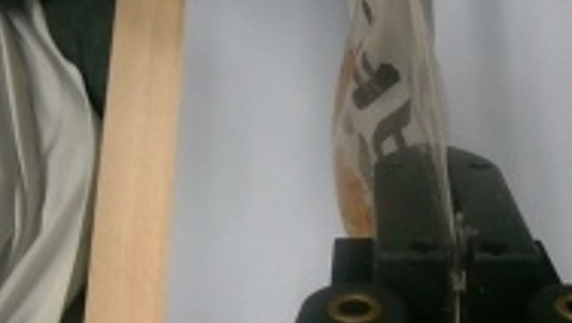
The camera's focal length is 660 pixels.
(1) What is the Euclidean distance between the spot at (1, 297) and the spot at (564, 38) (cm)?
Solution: 38.5 cm.
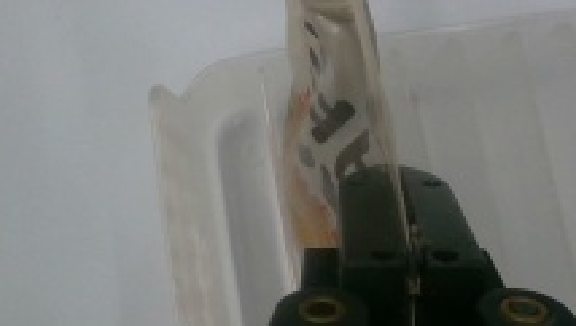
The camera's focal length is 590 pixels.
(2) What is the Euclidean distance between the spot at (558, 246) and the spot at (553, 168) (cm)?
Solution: 3.5 cm.
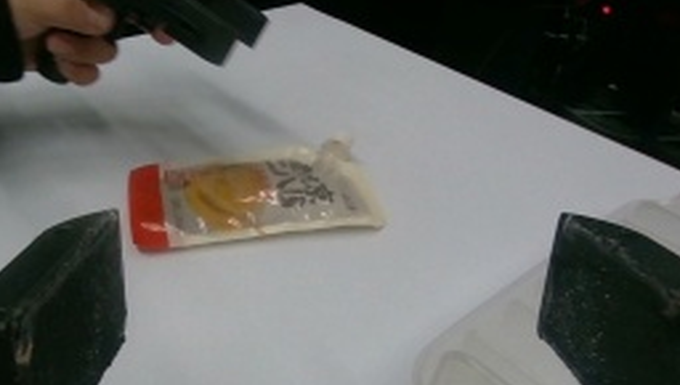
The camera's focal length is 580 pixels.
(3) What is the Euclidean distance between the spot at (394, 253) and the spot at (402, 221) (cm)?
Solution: 3.5 cm.
